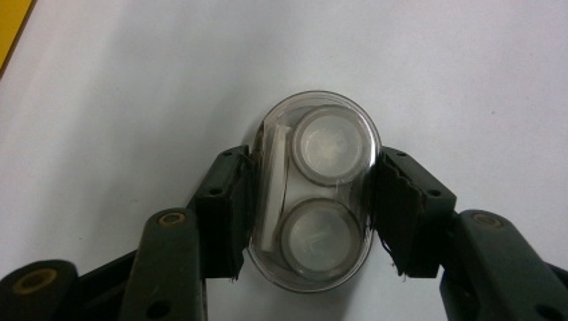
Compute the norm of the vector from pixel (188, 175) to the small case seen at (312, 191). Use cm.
about 5.0 cm
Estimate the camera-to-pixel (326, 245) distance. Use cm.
about 8.1 cm
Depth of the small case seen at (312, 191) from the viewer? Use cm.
about 8.3 cm
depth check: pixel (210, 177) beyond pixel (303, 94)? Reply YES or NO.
NO
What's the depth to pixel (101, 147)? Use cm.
about 10.7 cm
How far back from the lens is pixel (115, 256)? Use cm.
about 10.6 cm
